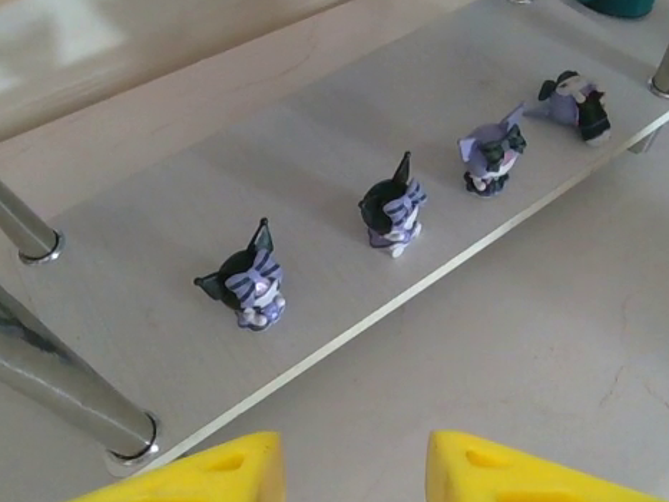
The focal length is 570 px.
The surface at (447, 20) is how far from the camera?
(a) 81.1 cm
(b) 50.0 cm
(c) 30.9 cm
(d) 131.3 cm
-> (b) 50.0 cm
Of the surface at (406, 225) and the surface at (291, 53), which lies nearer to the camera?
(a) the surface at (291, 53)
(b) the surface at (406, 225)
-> (b) the surface at (406, 225)
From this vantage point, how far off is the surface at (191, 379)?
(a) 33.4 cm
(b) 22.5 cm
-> (a) 33.4 cm
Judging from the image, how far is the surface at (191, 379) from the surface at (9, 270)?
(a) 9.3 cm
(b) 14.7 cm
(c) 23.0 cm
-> (c) 23.0 cm
